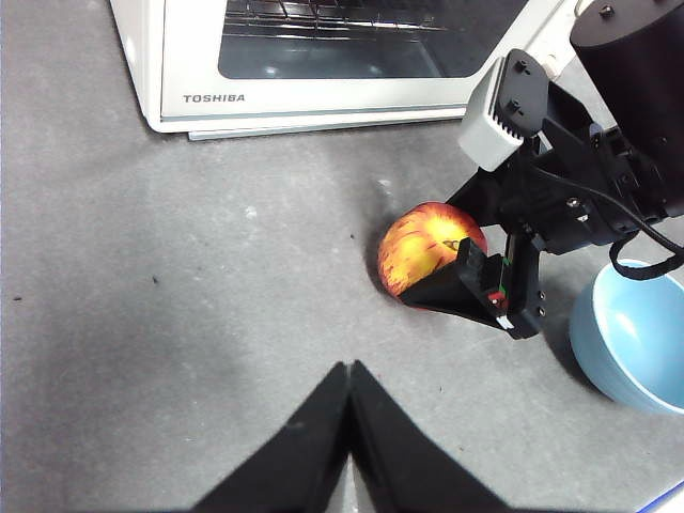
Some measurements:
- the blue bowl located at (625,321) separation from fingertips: 39.0 centimetres.
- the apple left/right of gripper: Right.
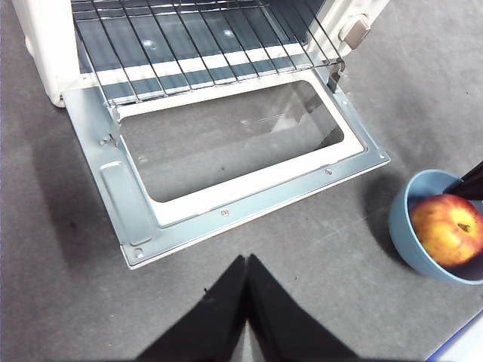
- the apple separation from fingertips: 30.1 centimetres.
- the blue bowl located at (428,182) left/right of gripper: Right.
